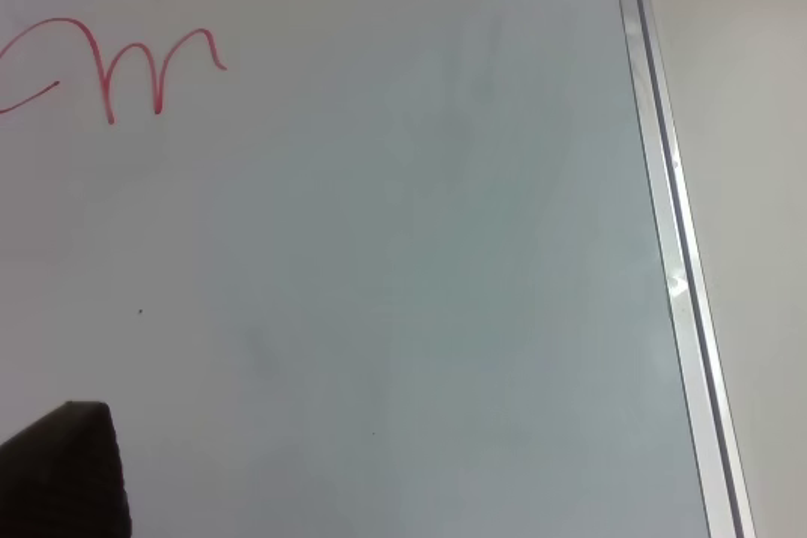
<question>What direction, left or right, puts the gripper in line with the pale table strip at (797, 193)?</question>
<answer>Right.</answer>
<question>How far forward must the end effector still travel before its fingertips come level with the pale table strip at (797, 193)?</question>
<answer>14.6 inches.</answer>
